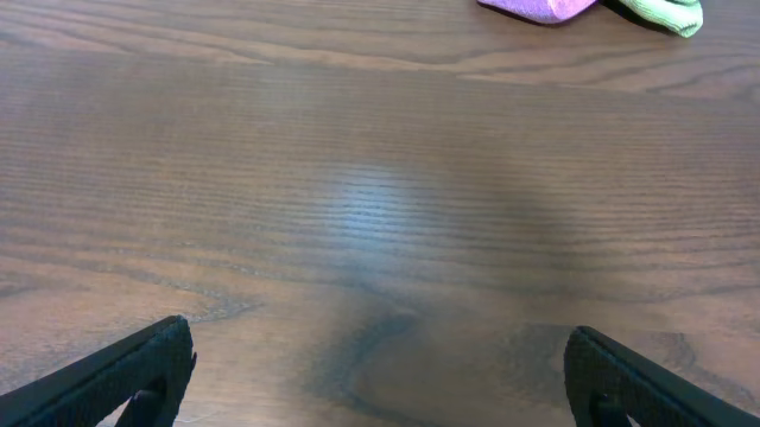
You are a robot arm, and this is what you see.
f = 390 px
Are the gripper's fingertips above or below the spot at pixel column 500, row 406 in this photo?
Above
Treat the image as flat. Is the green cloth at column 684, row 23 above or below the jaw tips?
Above
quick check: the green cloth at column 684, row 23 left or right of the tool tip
Right
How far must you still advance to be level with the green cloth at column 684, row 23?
10.8 inches
